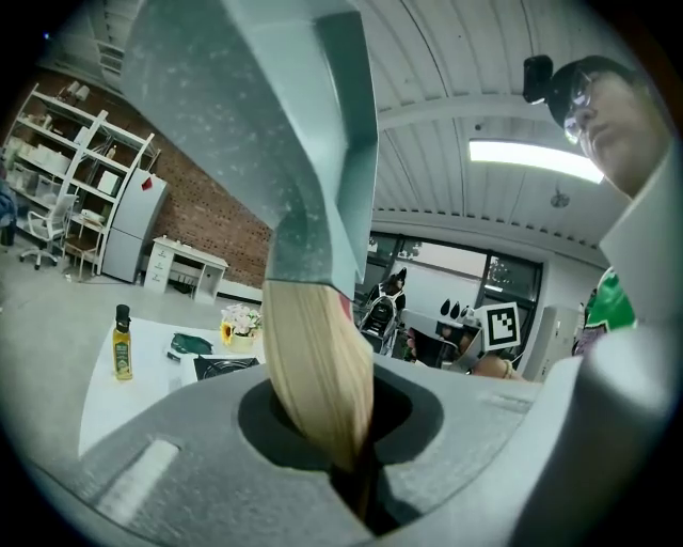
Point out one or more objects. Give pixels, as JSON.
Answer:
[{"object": "yellow oil bottle", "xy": [123, 342]}]

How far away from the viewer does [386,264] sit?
11.101 feet

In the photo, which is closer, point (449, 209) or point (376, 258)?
point (449, 209)

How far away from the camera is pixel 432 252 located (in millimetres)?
2890

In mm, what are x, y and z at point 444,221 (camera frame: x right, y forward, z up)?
(1842, 2445, 873)

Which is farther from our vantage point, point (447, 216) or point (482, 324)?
point (447, 216)

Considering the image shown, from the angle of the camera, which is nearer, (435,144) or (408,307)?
(435,144)

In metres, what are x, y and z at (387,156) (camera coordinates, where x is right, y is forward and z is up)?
(0.657, 1.828, 1.535)

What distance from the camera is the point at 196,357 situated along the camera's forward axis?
35.5 centimetres

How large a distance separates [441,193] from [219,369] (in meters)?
2.914

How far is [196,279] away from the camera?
2442mm

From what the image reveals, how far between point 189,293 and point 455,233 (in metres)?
4.802

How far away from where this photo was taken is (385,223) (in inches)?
126.68

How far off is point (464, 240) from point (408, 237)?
114.7cm

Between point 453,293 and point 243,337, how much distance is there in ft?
10.151

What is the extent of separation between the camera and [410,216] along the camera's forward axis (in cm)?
286.7

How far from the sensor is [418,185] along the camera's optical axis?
2.099m

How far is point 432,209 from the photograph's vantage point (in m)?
2.511
